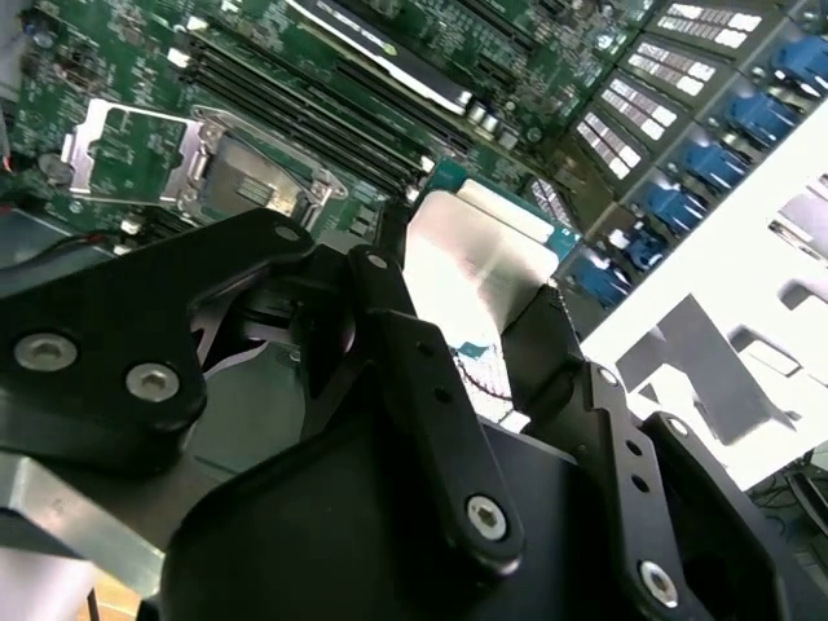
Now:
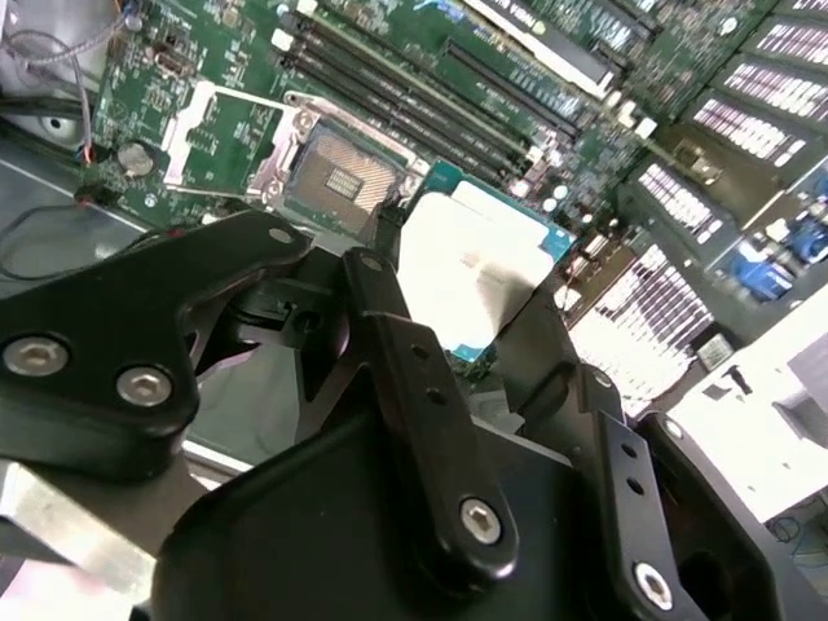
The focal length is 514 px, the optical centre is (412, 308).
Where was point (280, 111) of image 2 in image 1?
[184, 124]
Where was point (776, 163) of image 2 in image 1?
[619, 176]
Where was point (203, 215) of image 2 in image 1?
[123, 221]
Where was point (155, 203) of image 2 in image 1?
[81, 210]
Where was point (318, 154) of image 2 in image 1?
[228, 164]
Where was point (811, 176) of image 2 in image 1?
[640, 189]
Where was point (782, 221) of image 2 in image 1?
[619, 231]
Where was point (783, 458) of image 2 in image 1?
hidden
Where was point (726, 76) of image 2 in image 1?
[604, 90]
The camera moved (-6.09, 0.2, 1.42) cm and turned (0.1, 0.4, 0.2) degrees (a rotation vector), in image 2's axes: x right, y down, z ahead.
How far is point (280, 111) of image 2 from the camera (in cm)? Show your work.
Match in image 1: (184, 124)
Lens distortion: small
Without the rotation = (184, 124) rotated by (-0.1, -0.4, -0.2) degrees = (179, 125)
Shift in x = 179 − 280 = -101 px
Pixels from centre = 179 − 412 = -233 px
Depth = (focal length × move right − pixels from centre × move ahead) / shift = (514 × (-6.09) − (-233) × 1.42) / (-101) = (-3130.26 − (-330.86)) / (-101) = -2799.4 / (-101) = 27.7 cm
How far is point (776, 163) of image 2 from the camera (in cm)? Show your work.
Match in image 1: (619, 176)
Lens distortion: small
Without the rotation = (619, 176) rotated by (-0.1, -0.4, -0.2) degrees = (614, 177)
Shift in x = 614 − 776 = -162 px
Pixels from centre = 614 − 412 = 202 px
Depth = (focal length × move right − pixels from centre × move ahead) / shift = (514 × (-6.09) − 202 × 1.42) / (-162) = (-3130.26 − 286.84) / (-162) = -3417.1 / (-162) = 21.1 cm
